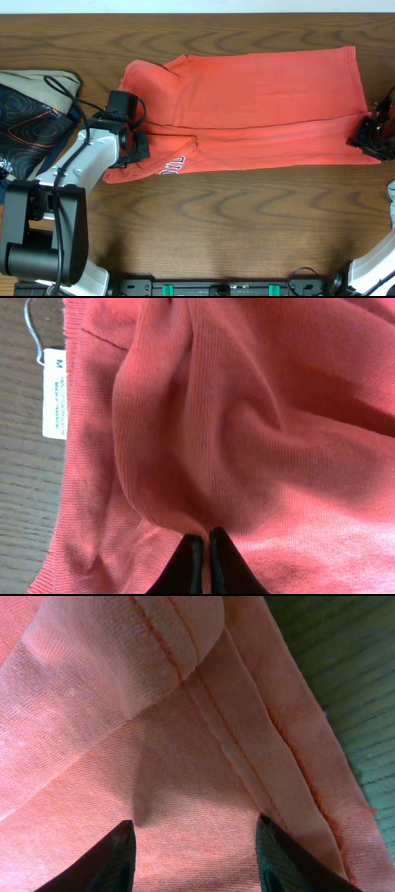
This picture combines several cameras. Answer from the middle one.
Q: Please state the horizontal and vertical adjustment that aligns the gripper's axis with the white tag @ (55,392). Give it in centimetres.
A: left 5.3 and up 4.8
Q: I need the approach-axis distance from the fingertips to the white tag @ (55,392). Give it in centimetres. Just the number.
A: 2.3
